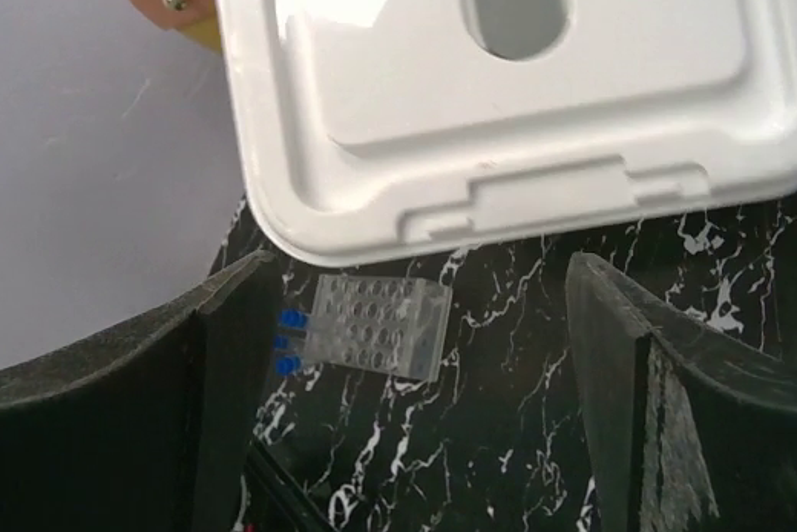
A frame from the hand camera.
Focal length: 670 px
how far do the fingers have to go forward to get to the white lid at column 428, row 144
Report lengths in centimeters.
Roughly 8 cm ahead of the tips.
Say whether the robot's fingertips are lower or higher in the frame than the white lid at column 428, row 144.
The robot's fingertips are lower in the frame.
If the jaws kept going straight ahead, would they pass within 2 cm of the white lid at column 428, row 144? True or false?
False.
